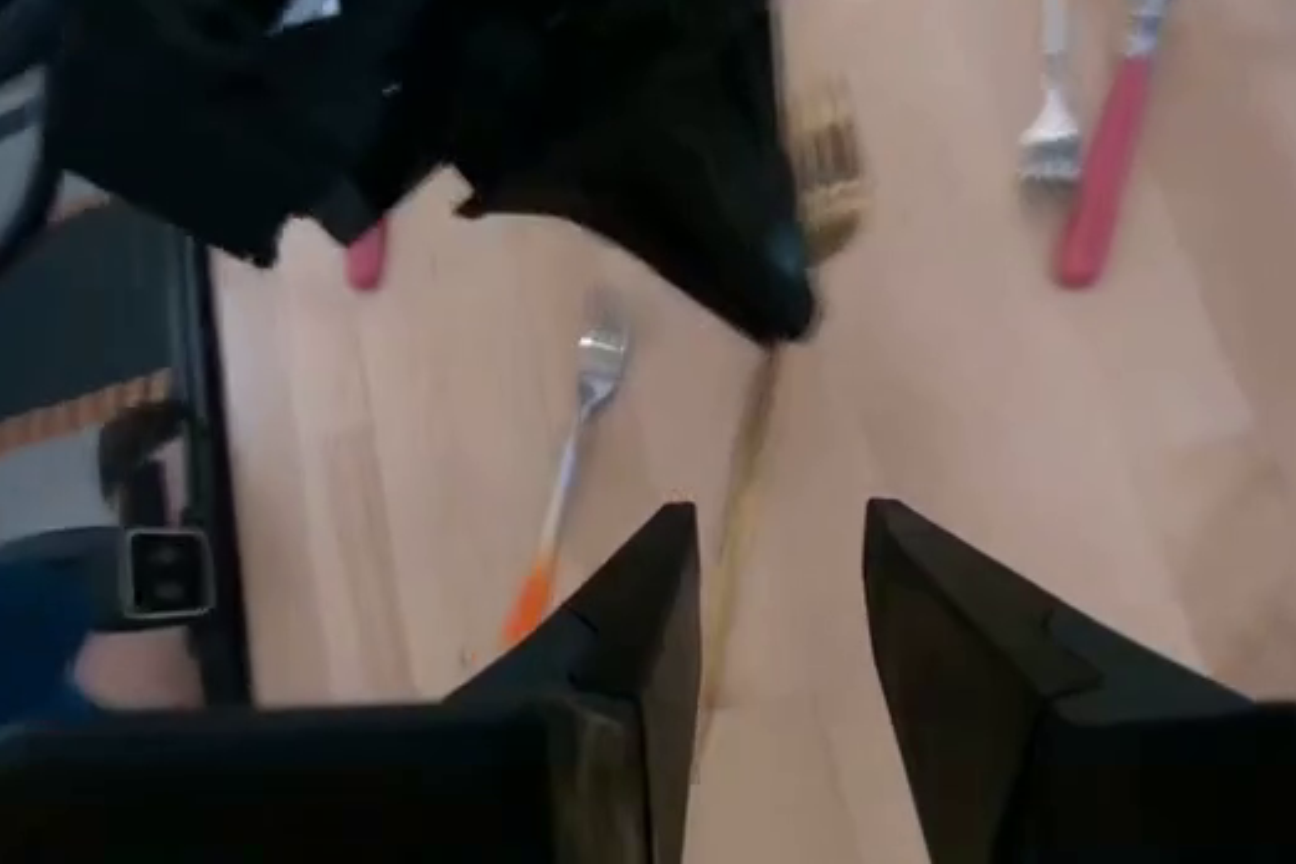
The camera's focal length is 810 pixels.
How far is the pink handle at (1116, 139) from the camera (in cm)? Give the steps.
Physical span: about 10.2 cm
Edges: (1073, 285), (1142, 54)
Span in the image = sqrt((1142 - 1073)^2 + (285 - 54)^2) = 241 px
Depth = focal length * physical span / span in the image = 810 * 10.2 / 241 = 34.3 cm
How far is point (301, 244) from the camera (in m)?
0.443
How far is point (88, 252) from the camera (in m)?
0.487
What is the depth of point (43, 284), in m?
0.494
